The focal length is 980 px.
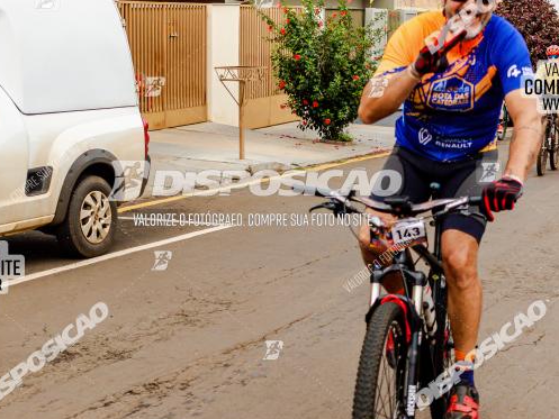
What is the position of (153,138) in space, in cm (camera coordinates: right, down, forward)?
(-229, -129, 1785)

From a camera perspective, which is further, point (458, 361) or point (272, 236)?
point (272, 236)

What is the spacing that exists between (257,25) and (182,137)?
455 centimetres

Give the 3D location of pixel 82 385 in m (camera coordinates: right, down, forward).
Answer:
(-1.11, 0.99, 5.54)

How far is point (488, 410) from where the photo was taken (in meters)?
5.25

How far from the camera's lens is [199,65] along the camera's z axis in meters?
20.4

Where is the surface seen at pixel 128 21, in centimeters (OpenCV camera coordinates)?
(-274, -342, 1786)

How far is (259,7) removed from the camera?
868 inches

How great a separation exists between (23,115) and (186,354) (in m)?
3.02

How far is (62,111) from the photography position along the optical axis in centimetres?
852

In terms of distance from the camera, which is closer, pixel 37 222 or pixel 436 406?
pixel 436 406

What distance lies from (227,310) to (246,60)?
1483 centimetres

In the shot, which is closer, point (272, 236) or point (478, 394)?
point (478, 394)

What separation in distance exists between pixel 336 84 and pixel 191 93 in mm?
3664

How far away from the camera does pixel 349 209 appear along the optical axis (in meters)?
3.89

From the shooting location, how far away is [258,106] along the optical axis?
21.5m

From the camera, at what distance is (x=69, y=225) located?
28.0ft

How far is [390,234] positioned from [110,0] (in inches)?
247

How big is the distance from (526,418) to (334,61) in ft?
43.4

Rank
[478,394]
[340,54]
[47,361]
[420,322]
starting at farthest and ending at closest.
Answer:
[340,54], [47,361], [478,394], [420,322]

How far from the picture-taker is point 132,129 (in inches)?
363

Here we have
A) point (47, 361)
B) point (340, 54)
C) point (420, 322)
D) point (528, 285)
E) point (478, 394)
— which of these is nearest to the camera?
point (420, 322)

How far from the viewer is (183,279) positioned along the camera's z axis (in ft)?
26.5
